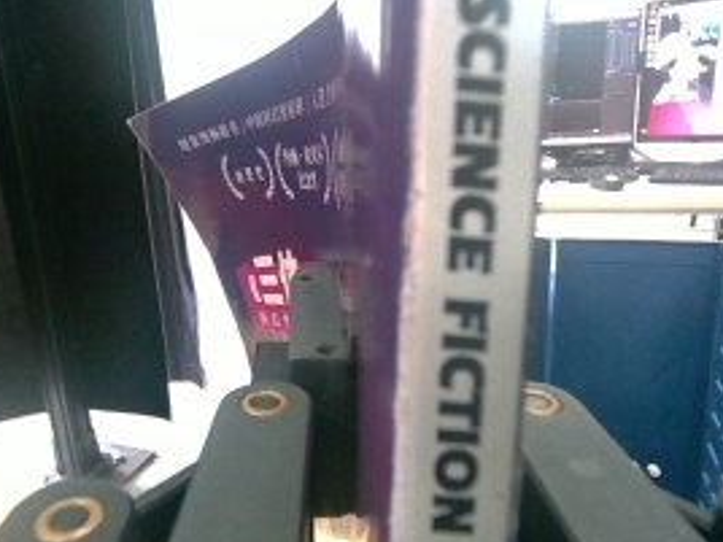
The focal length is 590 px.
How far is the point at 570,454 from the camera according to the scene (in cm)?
6.6

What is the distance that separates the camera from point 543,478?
6.2 cm

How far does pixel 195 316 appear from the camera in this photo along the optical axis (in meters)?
1.971

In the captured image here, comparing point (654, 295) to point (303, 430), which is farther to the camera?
point (654, 295)

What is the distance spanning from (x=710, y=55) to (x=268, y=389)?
5.895 feet

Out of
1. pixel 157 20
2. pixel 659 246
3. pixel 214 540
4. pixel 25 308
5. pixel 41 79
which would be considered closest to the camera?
pixel 214 540

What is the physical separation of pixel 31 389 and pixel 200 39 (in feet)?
3.650

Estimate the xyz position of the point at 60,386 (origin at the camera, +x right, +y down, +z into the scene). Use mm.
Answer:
(-797, 308, 1488)

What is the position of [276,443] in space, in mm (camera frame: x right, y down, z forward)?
(-10, 19, 65)

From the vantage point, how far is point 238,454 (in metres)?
0.063

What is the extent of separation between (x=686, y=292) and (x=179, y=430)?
168.8 cm

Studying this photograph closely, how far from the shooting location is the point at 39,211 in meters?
1.390

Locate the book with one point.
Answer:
[468, 287]

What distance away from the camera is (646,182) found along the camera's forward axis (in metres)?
1.481

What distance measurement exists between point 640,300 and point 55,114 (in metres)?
1.413

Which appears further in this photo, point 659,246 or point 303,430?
point 659,246

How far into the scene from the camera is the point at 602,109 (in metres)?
1.666

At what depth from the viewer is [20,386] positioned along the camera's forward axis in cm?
150.1
